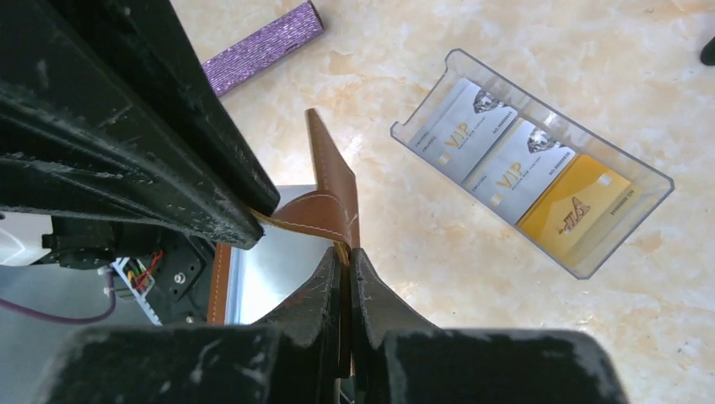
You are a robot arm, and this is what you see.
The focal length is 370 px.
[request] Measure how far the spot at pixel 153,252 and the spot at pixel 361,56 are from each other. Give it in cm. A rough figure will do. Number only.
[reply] 36
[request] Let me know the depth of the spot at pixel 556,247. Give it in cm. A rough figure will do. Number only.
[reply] 31
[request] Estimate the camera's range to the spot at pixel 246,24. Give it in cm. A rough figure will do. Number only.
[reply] 47
